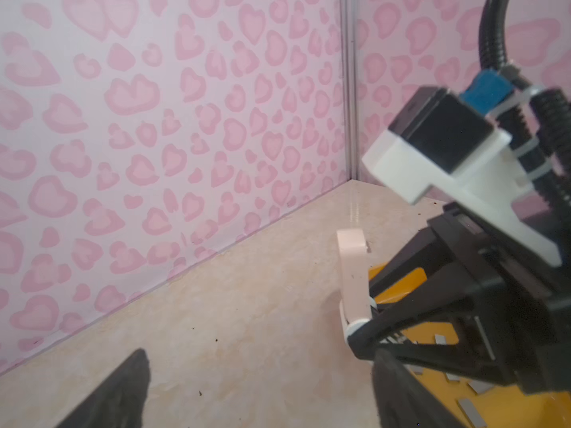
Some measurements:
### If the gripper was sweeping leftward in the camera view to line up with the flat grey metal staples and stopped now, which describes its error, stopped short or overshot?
overshot

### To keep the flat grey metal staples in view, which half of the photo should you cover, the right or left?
left

